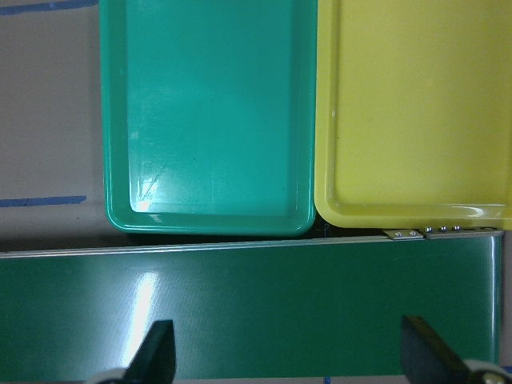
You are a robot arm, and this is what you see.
For the fingers to point right at the yellow tray at (414, 79), the wrist-cam view says move up.
The horizontal offset in the image from the tool tip to the yellow tray at (414, 79) is 6.7 inches right.
Moving straight along its axis, the tool tip reaches the level of the yellow tray at (414, 79) after 11.5 inches.
